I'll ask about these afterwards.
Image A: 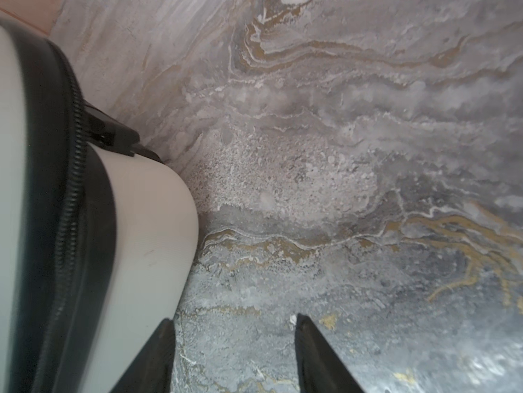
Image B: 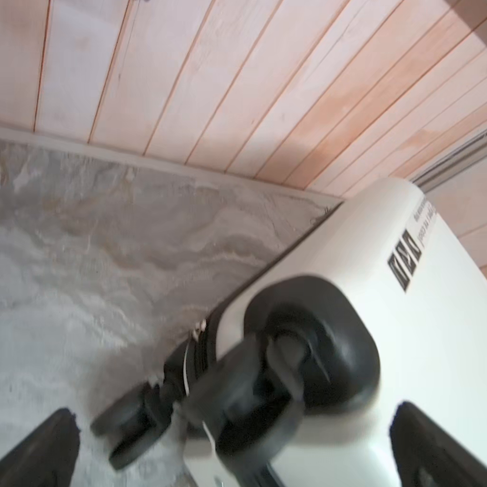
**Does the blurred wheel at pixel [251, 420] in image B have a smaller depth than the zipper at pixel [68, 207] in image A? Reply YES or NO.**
NO.

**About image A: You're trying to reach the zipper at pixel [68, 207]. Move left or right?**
Left.

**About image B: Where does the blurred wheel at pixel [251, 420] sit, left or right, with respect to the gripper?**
Right.

